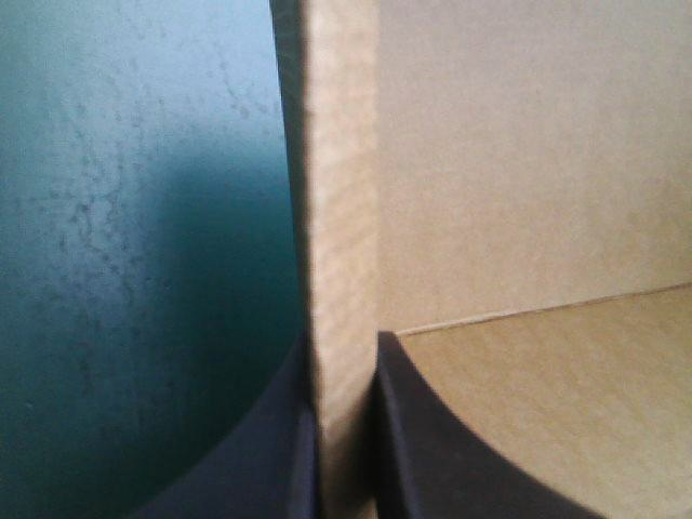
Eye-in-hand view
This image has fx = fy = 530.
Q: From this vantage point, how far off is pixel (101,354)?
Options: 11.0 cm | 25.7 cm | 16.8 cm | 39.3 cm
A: 25.7 cm
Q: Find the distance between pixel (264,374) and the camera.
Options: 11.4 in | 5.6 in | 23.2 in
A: 11.4 in
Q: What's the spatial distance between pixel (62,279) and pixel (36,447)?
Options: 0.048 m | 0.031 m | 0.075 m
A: 0.075 m
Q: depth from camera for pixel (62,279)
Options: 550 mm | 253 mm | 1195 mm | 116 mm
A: 253 mm
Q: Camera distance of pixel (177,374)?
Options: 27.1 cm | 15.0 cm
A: 27.1 cm
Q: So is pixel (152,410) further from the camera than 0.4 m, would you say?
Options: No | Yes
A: No
